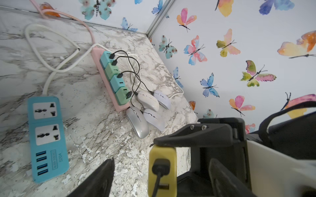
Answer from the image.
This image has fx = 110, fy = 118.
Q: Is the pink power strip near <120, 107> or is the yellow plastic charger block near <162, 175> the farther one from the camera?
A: The pink power strip is the farther one.
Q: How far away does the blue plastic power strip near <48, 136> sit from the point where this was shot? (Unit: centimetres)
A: I'd say 22.1 cm.
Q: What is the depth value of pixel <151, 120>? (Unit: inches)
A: That's 16.8 in.
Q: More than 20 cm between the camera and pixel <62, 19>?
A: Yes
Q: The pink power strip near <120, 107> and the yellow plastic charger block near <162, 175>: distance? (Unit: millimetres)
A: It's about 296 mm.
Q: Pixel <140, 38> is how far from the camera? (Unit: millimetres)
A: Pixel <140, 38> sits about 671 mm away.
